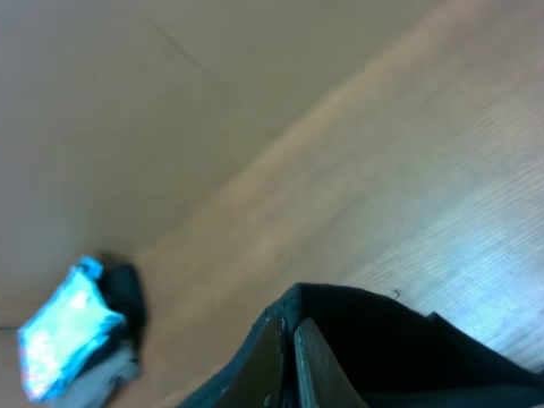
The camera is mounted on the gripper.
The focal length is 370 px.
50 inches: is point (125, 373) farther than that from the camera?

Nope.

What's the range from the camera to point (240, 141)? Don't use digits.

Thirty-one inches.

How far off is point (346, 227) from whoever took this picture? Don't use digits.

Twenty-five inches.

what's the real distance point (125, 373) to point (275, 380)
Don't use digits.

Thirty-three inches.

Estimate the camera's range to point (425, 113). Don't use digits.

Twenty-four inches.

Which object has the greater depth, point (275, 380) or point (513, 207)?

Point (513, 207).

Tell me how far it is between point (425, 113) and point (198, 345). Don't use digits.

Twenty-four inches.

